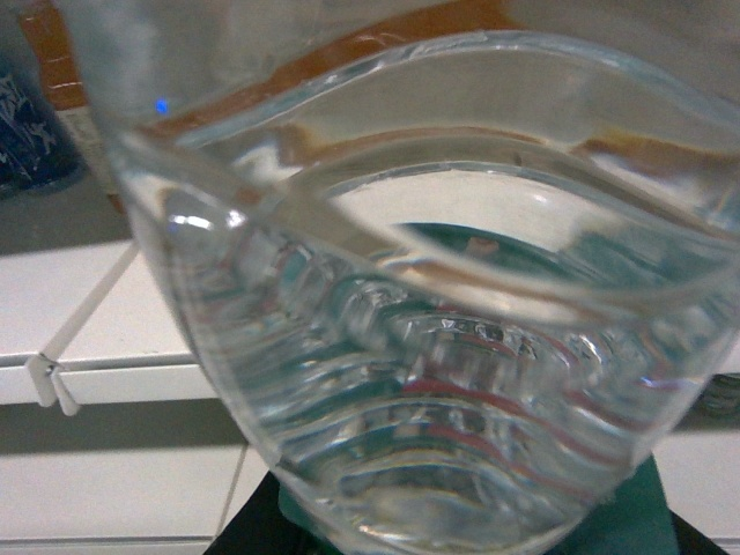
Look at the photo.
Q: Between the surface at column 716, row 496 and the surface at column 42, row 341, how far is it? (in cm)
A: ~59.8 centimetres.
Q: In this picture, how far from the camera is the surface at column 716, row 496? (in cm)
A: ~44.6 centimetres.
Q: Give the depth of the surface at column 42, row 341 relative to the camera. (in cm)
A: ~31.6 centimetres.
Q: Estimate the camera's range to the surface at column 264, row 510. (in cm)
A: ~6.5 centimetres.
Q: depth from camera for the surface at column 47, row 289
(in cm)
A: ~37.2 centimetres.
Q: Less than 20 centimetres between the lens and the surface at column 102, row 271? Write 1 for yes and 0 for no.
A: 0
